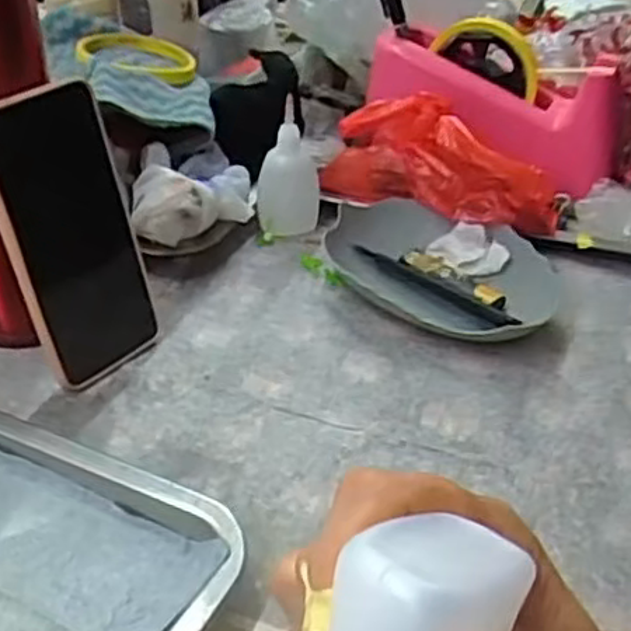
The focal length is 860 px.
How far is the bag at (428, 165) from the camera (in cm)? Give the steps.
Edges: (325, 166), (561, 212)
True size ≈ 17.2 cm
Apparent size = √((561 - 325)² + (212 - 166)²) = 240 px
Distance = focal length · true size / apparent size = 860 · 17.2 / 240 = 61.6 cm
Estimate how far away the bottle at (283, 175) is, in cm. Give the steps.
Edges: (290, 92), (289, 238)
True size ≈ 10.7 cm
Apparent size = √((290 - 289)² + (238 - 92)²) = 146 px
Distance = focal length · true size / apparent size = 860 · 10.7 / 146 = 63.0 cm
